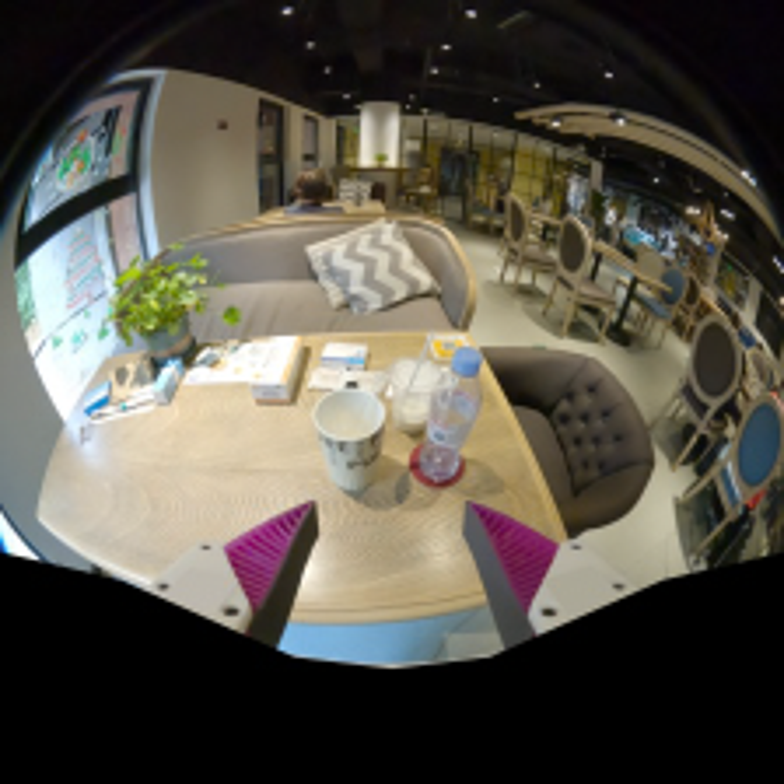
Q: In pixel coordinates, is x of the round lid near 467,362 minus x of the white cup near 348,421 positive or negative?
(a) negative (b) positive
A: (b) positive
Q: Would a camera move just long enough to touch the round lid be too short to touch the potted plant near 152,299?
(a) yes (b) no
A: (a) yes
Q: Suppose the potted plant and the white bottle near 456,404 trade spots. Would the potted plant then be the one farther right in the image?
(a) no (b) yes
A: (b) yes
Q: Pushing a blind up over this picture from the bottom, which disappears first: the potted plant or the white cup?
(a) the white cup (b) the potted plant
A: (a) the white cup
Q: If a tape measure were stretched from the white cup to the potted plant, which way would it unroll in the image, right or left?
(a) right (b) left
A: (b) left
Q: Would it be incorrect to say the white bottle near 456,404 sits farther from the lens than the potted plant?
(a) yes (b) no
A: (a) yes
